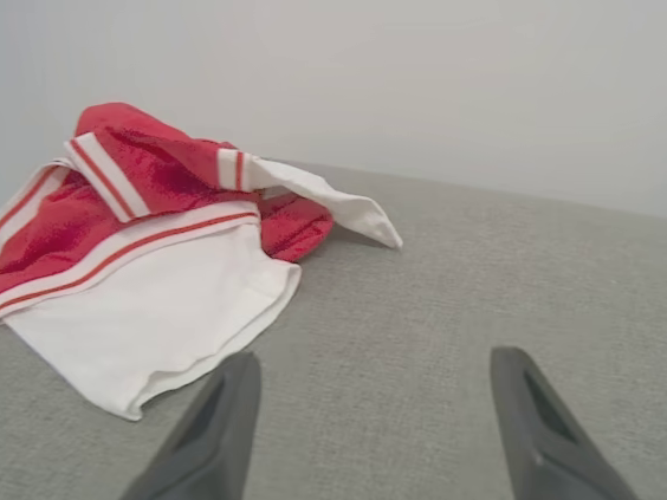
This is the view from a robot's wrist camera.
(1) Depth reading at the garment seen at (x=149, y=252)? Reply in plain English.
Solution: That's 13.7 in.
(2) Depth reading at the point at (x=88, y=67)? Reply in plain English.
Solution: That's 28.9 in.
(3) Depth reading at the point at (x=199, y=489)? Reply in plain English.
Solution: That's 3.0 in.
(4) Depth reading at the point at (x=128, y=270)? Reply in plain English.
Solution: That's 13.8 in.
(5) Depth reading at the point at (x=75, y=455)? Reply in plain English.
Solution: That's 10.3 in.
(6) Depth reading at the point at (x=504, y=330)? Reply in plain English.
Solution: That's 12.4 in.
